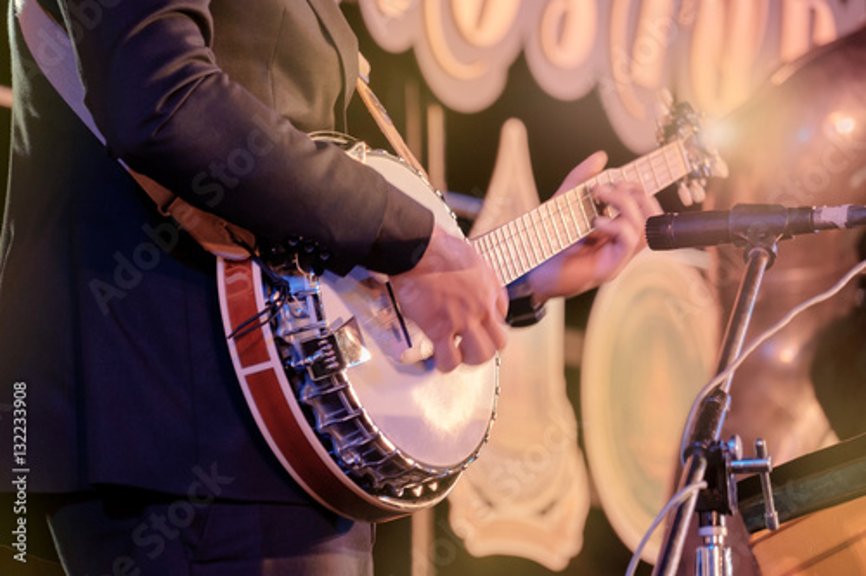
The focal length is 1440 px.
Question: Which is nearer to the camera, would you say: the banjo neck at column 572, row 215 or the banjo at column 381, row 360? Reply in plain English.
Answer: Going with the banjo.

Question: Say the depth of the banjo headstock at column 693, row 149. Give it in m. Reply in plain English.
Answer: The banjo headstock at column 693, row 149 sits about 1.65 m away.

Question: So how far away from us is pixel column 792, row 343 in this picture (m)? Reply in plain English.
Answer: Looks like 1.99 m.

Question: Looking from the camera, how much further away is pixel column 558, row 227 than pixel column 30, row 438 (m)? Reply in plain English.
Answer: I'd say 0.35 m.

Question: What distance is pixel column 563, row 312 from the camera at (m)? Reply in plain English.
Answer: I'd say 1.99 m.

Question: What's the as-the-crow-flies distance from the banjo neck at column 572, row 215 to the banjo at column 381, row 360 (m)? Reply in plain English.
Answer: ~0.35 m

